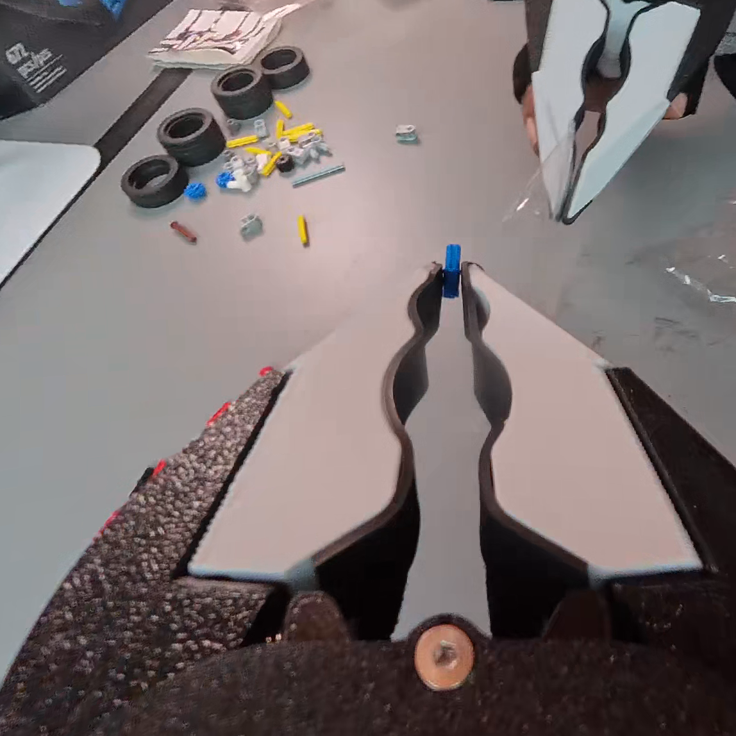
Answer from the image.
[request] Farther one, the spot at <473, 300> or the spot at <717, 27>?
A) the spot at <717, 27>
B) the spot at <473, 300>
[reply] A)
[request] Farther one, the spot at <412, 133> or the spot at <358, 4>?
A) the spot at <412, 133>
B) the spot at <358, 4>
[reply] B)
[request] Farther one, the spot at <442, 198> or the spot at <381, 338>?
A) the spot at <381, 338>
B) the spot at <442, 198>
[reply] B)
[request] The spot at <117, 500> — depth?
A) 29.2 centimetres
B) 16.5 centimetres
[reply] A)
